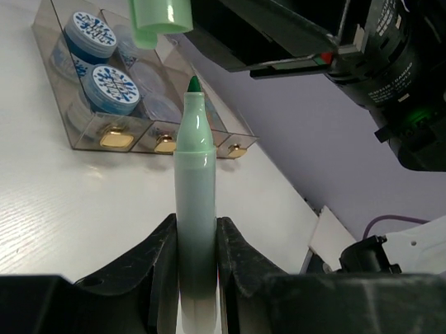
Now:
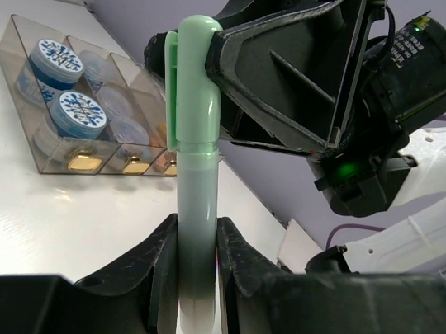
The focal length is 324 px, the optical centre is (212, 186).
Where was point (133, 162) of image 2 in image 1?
[165, 141]
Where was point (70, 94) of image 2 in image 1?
[103, 68]
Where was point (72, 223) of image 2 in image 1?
[103, 200]
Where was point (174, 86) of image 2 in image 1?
moved
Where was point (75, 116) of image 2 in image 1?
[108, 91]
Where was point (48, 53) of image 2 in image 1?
[82, 25]
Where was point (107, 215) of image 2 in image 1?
[138, 194]
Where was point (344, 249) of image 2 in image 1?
[384, 239]
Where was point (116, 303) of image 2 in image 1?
on the gripper
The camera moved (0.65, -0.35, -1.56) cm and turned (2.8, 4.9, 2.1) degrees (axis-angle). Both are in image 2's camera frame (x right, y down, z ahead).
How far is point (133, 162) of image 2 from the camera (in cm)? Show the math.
Same point in image 1: (165, 141)
Lens distortion: small
Corrected for the turn = (165, 141) rotated by (-2.8, -4.9, -2.1) degrees = (135, 159)
Shift in y = 159 - 162 = -3 px, too small to triangulate
Depth by eye ~ 43.4 cm
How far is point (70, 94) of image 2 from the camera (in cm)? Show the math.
Same point in image 1: (103, 68)
Lens distortion: small
Corrected for the turn = (103, 68) rotated by (-2.8, -4.9, -2.1) degrees = (69, 87)
Shift in y = 87 - 94 = -7 px, too small to triangulate
Depth by eye ~ 38.0 cm
